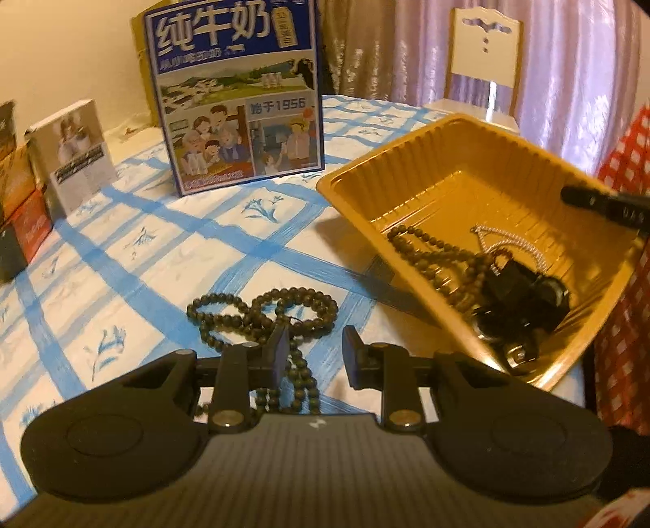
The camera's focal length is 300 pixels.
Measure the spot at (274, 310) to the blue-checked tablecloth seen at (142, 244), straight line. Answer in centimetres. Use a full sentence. The 3D distance between the spot at (274, 310) and the blue-checked tablecloth seen at (142, 244) comes to 20.7 cm.
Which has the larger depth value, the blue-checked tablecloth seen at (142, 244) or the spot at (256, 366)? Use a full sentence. Of the blue-checked tablecloth seen at (142, 244) and the spot at (256, 366), the more remote from the camera is the blue-checked tablecloth seen at (142, 244).
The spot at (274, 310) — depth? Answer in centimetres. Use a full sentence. In camera coordinates, the spot at (274, 310) has a depth of 24.7 cm.
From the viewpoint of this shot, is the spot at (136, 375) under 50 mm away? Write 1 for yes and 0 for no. 0
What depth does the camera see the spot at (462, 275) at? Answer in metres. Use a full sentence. From the viewpoint of this photo, the spot at (462, 275) is 0.243 m away.
